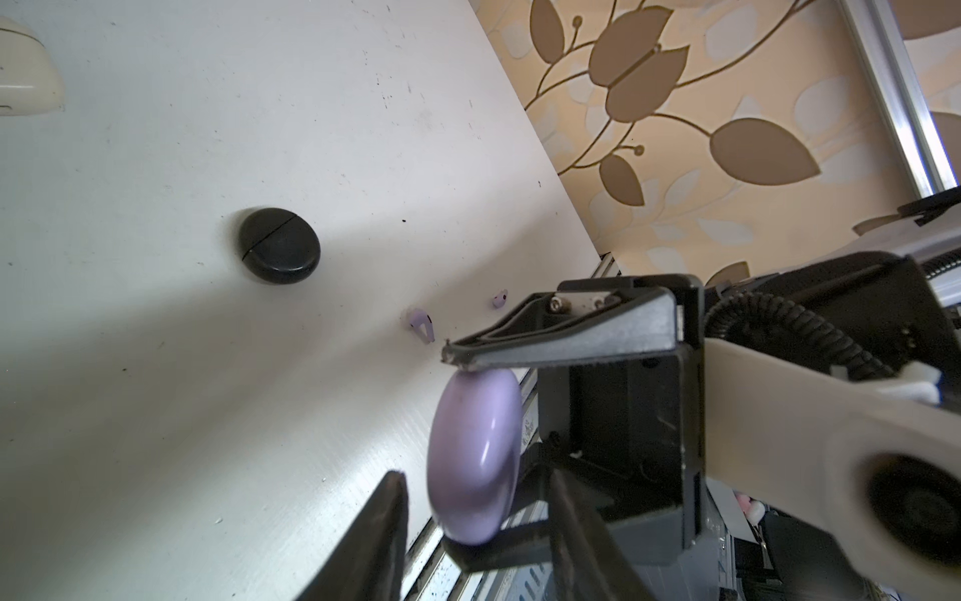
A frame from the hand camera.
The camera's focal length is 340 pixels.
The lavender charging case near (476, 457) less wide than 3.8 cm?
yes
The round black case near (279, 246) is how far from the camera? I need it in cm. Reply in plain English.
Roughly 21.8 cm from the viewpoint.
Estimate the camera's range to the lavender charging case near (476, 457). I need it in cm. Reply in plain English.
The depth is 8.8 cm.
